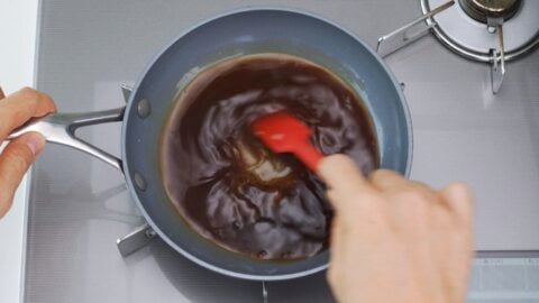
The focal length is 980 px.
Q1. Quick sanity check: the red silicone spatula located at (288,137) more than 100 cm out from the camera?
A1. no

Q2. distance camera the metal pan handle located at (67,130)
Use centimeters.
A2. approximately 77.3 cm

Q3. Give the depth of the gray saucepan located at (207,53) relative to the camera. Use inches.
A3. approximately 34.0 in

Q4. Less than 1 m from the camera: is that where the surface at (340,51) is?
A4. yes

